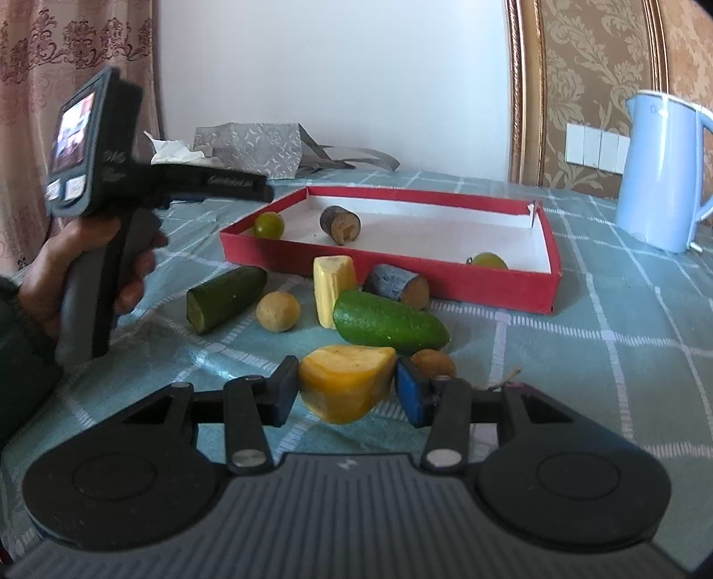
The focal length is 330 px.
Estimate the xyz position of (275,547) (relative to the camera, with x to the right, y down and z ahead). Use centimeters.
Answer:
(-1.0, 3.8, 3.5)

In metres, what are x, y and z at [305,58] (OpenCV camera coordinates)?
(-0.117, -0.643, 0.797)

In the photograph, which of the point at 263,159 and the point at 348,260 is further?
the point at 263,159

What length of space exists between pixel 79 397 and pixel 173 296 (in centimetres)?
13.5

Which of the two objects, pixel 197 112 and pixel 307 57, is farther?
pixel 197 112

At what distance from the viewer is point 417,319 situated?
0.192 m

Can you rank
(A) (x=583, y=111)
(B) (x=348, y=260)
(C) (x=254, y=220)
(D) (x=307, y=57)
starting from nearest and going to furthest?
(B) (x=348, y=260) < (C) (x=254, y=220) < (A) (x=583, y=111) < (D) (x=307, y=57)

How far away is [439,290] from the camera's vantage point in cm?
24.7

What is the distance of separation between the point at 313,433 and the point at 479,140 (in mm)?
800

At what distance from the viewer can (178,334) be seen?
0.231 meters

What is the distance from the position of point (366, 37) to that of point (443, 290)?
80.2 cm

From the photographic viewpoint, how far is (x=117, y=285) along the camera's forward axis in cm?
18.0

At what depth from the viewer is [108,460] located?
0.148 feet

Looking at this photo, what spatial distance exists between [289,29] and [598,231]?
0.944 metres

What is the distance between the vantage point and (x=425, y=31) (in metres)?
0.645

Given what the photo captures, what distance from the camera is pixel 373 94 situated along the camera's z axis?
78.3 cm

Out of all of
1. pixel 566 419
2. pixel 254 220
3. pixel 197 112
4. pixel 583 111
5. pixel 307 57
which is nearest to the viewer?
pixel 566 419

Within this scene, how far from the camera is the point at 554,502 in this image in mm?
38

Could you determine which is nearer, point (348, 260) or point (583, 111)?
point (348, 260)

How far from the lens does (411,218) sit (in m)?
0.406

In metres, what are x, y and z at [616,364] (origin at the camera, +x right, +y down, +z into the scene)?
(0.187, 0.057, 0.167)

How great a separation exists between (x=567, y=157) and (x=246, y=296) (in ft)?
2.348

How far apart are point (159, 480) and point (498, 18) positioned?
0.939 m
